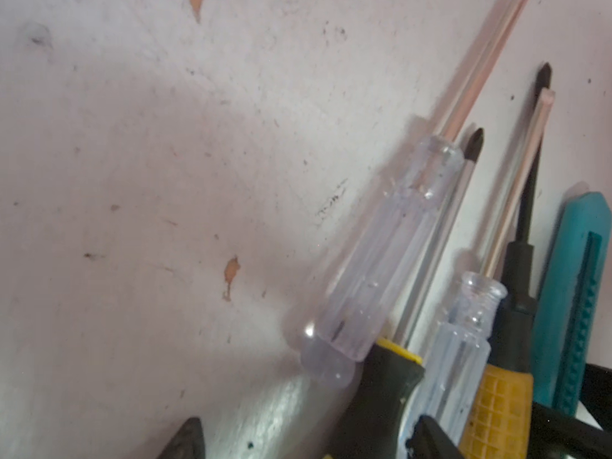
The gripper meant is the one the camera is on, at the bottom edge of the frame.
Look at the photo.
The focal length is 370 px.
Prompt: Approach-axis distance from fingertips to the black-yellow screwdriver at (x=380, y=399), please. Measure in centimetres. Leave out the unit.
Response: 1.4

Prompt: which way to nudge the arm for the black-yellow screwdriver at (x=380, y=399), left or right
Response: right

